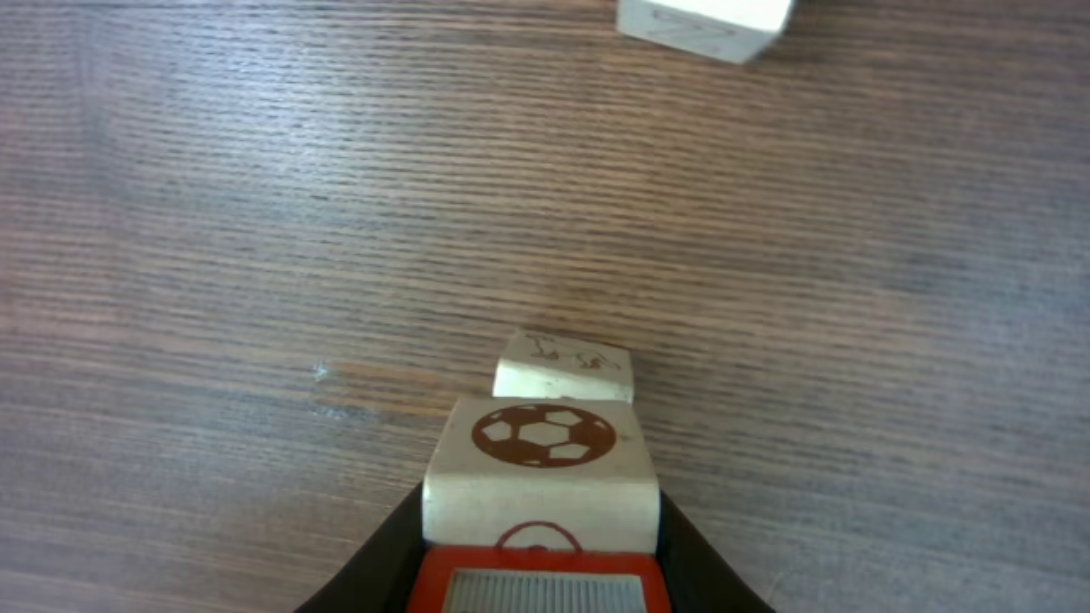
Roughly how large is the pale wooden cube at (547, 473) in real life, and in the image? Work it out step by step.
Actual size ≈ 3.2 cm
Edges: (427, 469), (655, 478)
Size in pixels = √((655 − 427)² + (478 − 469)²) = 228 px
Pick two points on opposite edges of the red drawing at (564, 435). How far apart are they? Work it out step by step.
Actual size ≈ 2.3 cm
Edges: (472, 435), (615, 435)
Size in pixels = 615 − 472 = 143 px
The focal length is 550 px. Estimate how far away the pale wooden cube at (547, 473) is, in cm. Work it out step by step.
Depth = focal length × actual size ÷ size in pixels = 550 × 3.2 ÷ 228 = 7.7 cm
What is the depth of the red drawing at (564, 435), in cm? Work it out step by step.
Depth = focal length × actual size ÷ size in pixels = 550 × 2.3 ÷ 143 = 8.8 cm
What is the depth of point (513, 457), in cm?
8.0
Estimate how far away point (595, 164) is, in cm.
13.8
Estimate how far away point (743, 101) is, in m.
0.13
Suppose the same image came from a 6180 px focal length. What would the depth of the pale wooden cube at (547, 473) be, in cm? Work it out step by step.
Depth = focal length × actual size ÷ size in pixels = 6180 × 3.2 ÷ 228 = 86.7 cm
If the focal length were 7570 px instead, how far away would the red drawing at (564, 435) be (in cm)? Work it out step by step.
Depth = focal length × actual size ÷ size in pixels = 7570 × 2.3 ÷ 143 = 121.8 cm
